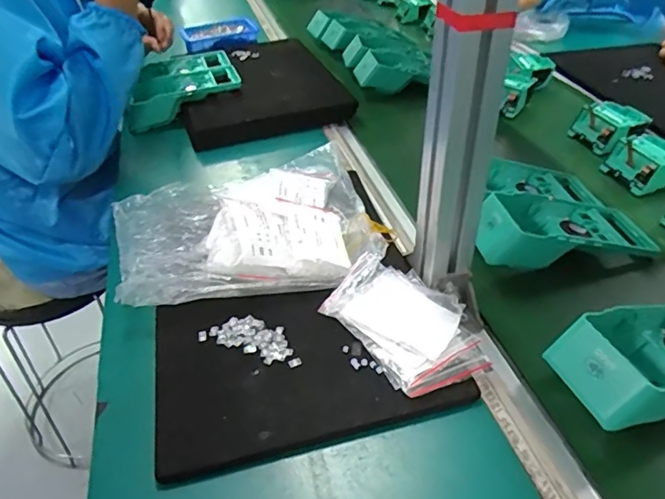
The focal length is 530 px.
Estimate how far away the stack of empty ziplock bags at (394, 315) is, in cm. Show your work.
Endpoints: (364, 253), (483, 372)
True size ≈ 14.6 cm
Size in the image = √((483 − 364)² + (372 − 253)²) = 168 px
Distance = focal length × true size / size in the image = 530 × 14.6 / 168 = 46.1 cm
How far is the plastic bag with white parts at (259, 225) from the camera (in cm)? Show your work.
Endpoints: (119, 255), (365, 208)
True size ≈ 27.0 cm
Size in the image = √((365 − 119)² + (255 − 208)²) = 250 px
Distance = focal length × true size / size in the image = 530 × 27.0 / 250 = 57.2 cm
